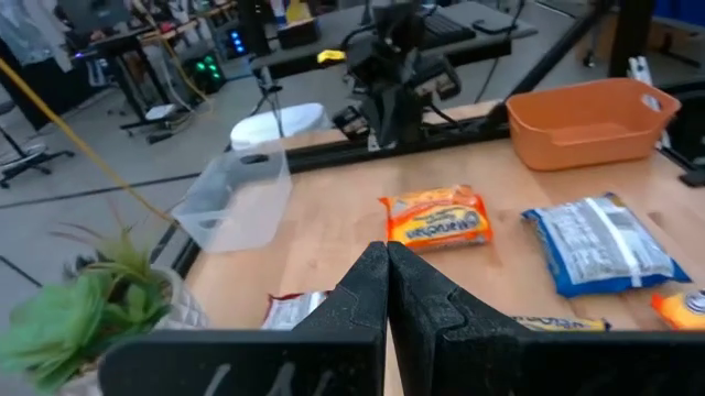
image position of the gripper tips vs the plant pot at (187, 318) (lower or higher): higher
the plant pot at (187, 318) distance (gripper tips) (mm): 279
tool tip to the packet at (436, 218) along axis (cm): 33.1
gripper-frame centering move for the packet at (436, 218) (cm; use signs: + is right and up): +9.4, -12.3
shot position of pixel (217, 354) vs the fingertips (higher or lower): lower
